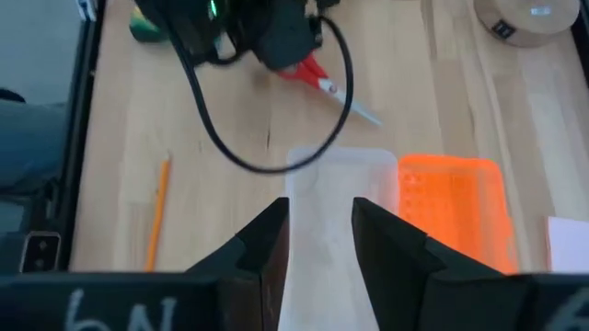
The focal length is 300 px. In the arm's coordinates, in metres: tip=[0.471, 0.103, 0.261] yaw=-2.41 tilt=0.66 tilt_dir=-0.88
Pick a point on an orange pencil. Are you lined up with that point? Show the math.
Orange pencil: at (164, 171)
Going straight down, the gripper lands at: (294, 245)
Gap right in the picture: about -0.165 m
Gap up in the picture: about 0.089 m
Picture right, in the arm's axes = (cos(yaw), sin(yaw)) = (cos(-2.41), sin(-2.41)) = (-0.744, -0.668)
Picture up, in the arm's axes = (-sin(yaw), cos(yaw)) = (0.668, -0.744)
Move = gap right * picture right + gap up * picture up = -0.165 * (-0.744, -0.668) + 0.089 * (0.668, -0.744) = (0.182, 0.044) m
Goal = tip + move = (0.471, 0.103) + (0.182, 0.044) = (0.653, 0.147) m
Length of the move = sqrt(0.182^2 + 0.044^2) = 0.187 m
Lined up (within 0.02 m)? 0.187 >= 0.02, so no
